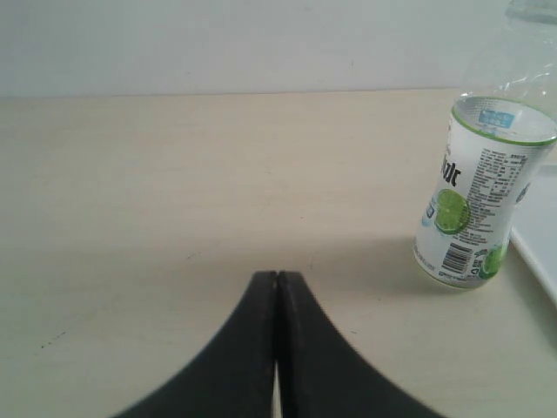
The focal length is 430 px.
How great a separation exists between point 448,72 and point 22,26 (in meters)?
0.62

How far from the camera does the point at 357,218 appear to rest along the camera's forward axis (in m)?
0.44

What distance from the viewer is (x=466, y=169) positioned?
30.7cm

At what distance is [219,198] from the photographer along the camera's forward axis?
0.45 metres

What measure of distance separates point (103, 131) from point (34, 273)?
0.805ft

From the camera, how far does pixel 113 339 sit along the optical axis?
1.041ft

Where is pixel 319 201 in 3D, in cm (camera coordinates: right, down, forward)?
(4.6, 1.3, 45.7)

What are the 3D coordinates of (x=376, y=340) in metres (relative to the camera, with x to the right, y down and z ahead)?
(0.075, 0.113, 0.324)

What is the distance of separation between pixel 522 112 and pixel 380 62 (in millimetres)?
412

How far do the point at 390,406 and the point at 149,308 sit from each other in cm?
30.9

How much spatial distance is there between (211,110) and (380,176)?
26.6cm

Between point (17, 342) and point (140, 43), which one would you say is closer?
point (17, 342)

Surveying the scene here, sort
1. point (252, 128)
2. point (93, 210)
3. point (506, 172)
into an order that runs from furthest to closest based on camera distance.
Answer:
point (252, 128), point (93, 210), point (506, 172)

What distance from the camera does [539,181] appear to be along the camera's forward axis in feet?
1.62

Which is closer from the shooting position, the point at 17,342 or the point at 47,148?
the point at 17,342

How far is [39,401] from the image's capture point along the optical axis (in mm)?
279

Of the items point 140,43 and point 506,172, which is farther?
point 140,43

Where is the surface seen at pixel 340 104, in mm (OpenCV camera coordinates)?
(97, -128, 650)

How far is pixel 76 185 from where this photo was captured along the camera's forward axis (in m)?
0.46

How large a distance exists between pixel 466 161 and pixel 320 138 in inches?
10.88

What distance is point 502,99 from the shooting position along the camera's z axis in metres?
0.28

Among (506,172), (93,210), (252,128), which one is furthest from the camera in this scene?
(252,128)

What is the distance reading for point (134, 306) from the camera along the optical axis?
1.117 feet
